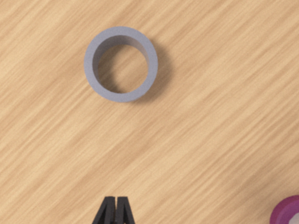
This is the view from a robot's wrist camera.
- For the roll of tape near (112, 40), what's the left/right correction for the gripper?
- 24 millimeters to the left.
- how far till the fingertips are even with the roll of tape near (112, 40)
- Approx. 273 millimeters.
